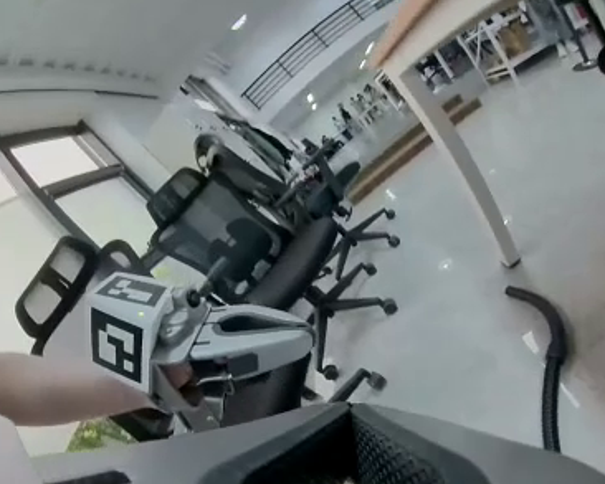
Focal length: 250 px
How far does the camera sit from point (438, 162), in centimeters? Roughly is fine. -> 184 centimeters
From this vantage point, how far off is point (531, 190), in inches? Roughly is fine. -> 32 inches
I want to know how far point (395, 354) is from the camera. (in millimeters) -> 797 millimeters
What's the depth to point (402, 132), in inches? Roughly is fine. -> 108 inches
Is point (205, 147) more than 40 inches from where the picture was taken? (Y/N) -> Y
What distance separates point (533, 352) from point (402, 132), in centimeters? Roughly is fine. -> 287 centimeters
